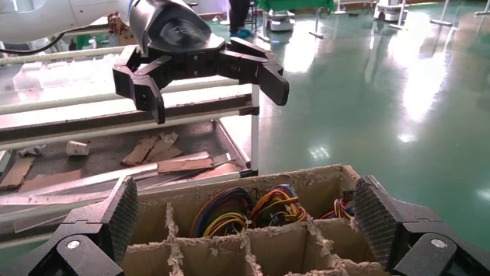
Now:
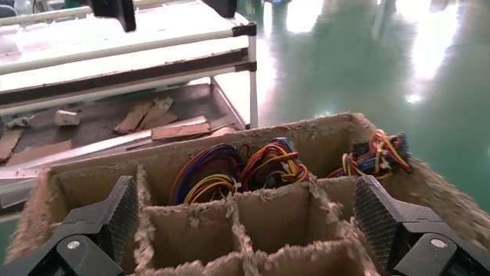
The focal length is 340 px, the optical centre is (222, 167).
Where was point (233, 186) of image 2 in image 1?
[244, 223]
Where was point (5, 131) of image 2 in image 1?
[17, 158]
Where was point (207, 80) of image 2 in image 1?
[211, 119]
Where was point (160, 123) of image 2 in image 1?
[165, 156]
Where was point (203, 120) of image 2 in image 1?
[206, 155]
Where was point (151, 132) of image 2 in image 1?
[156, 165]
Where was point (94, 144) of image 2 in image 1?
[103, 174]
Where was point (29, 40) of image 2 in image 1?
[51, 76]
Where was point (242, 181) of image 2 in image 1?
[252, 219]
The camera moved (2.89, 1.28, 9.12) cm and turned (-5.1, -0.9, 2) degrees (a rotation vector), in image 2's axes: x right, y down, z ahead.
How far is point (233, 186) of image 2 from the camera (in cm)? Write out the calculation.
Match in image 1: (244, 223)
Lens distortion: small
Corrected for the turn = (244, 223) rotated by (5.1, 0.9, -2) degrees = (251, 191)
Disparity in x = 251 - 233 = 18 px
Pixels from centre = 251 - 222 = 29 px
Depth = (focal length * move right - pixels from centre * move ahead) / disparity = (340 * 2.89 - 29 * 9.12) / 18 = (982.6 - 264.48) / 18 = 718.12 / 18 = 39.9 cm
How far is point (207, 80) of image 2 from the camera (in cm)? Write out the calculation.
Match in image 1: (211, 119)
Lens distortion: small
Corrected for the turn = (211, 119) rotated by (5.1, 0.9, -2) degrees = (214, 88)
Disparity in y = 88 - 80 = 8 px, too small to triangulate
Depth by eye: about 186.1 cm
